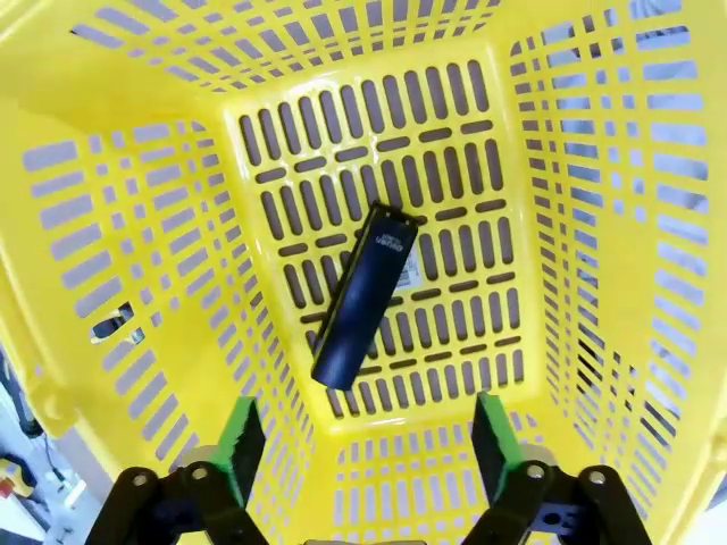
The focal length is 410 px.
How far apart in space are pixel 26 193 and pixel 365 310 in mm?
186

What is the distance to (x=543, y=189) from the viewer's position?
23.2cm

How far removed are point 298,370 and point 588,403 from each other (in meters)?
0.213

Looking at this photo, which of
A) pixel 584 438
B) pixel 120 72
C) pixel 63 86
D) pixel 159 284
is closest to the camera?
pixel 63 86

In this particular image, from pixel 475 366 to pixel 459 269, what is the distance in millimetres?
83

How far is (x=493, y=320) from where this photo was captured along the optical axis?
29.7 centimetres

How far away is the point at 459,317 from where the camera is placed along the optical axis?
297mm

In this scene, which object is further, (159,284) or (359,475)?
(359,475)

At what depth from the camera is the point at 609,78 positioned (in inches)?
5.32

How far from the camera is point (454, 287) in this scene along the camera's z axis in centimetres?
28.8

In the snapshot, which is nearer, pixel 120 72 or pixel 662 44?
pixel 662 44

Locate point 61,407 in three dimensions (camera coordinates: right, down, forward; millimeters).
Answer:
(-106, 44, 113)

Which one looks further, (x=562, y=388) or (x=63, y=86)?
(x=562, y=388)

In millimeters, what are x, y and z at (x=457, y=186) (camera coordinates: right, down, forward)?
(61, -63, 262)

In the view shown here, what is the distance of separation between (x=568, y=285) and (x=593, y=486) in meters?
0.173

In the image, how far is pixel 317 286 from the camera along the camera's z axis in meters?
0.292

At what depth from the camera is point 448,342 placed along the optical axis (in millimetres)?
305

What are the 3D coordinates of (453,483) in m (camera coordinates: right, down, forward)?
(0.065, 0.145, 0.270)

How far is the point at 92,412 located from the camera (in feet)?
0.409

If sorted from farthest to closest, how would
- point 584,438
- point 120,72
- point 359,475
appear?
1. point 359,475
2. point 584,438
3. point 120,72

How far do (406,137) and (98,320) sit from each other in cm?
20.4

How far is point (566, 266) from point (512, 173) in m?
0.071

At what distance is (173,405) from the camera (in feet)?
0.561
